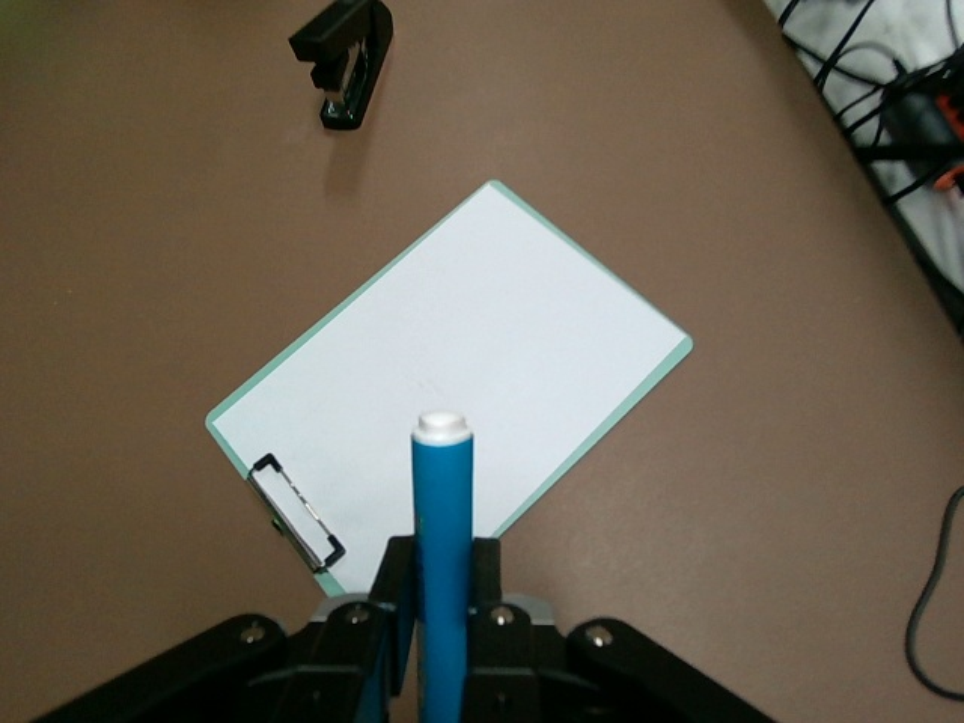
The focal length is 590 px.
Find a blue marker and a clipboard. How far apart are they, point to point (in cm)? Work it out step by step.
Blue marker: pixel (442, 573), depth ≈ 14.5 cm
Clipboard: pixel (451, 386), depth ≈ 43.5 cm
Gap in the image plane ≈ 3.9 cm
Depth gap = 43.5 - 14.5 = 29.0 cm
Straight-line distance = √(gap in the image plane² + depth gap²) = √(3.9² + 29.0²) = 29.3 cm
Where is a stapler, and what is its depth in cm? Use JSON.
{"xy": [347, 62], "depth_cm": 52.2}
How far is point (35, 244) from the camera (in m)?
0.542
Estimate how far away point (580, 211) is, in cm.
48.0
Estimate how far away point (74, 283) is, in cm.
51.9
